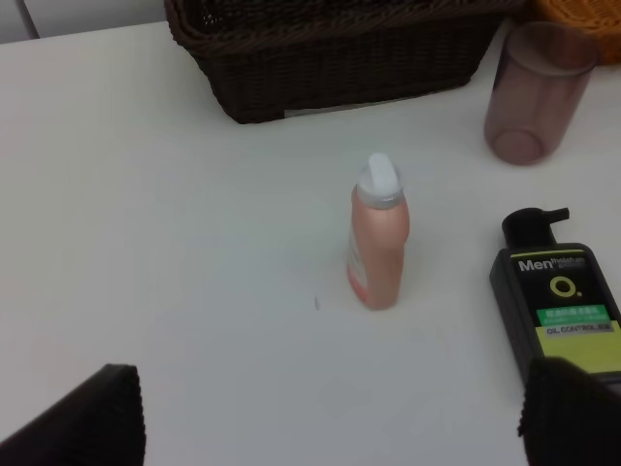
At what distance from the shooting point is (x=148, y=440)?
369 mm

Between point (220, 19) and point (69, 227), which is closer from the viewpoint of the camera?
point (69, 227)

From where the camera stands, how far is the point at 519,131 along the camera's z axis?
46.8 cm

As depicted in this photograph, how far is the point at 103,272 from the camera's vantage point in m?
0.444

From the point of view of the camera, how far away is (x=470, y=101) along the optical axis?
54.7 cm

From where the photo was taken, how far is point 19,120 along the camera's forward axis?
0.544 m

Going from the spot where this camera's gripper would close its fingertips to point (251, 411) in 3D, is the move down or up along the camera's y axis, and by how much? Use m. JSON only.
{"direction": "down", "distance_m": 0.081}

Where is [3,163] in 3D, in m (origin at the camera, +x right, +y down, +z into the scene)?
(-0.269, -0.063, 0.512)

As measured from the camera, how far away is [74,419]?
9.6 centimetres

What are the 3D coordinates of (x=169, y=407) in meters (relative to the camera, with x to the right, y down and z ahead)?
(-0.094, 0.110, 0.381)

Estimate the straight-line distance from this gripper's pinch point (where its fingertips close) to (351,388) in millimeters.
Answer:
272

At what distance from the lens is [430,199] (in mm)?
479

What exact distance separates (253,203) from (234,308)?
0.098 m

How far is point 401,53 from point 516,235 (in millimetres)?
183

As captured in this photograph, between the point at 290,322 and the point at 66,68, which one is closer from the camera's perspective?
the point at 290,322

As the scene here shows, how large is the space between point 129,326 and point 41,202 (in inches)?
5.83

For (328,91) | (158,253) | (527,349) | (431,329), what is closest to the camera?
(527,349)

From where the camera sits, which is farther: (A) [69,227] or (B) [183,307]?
(A) [69,227]

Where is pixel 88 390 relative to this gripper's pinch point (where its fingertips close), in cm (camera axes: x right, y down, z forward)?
(-4.4, -0.3, -1.7)

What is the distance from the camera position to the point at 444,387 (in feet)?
1.262

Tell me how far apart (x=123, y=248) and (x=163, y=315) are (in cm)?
7.1

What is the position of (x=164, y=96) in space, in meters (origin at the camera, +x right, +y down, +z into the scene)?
(-0.143, -0.133, 0.561)

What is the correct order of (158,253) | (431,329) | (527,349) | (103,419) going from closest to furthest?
(103,419), (527,349), (431,329), (158,253)

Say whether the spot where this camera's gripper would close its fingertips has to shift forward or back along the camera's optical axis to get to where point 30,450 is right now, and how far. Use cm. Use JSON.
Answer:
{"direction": "back", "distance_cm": 3.6}

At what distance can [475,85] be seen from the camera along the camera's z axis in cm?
55.9

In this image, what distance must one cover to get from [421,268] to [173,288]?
0.185 meters

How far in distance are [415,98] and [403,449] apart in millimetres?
323
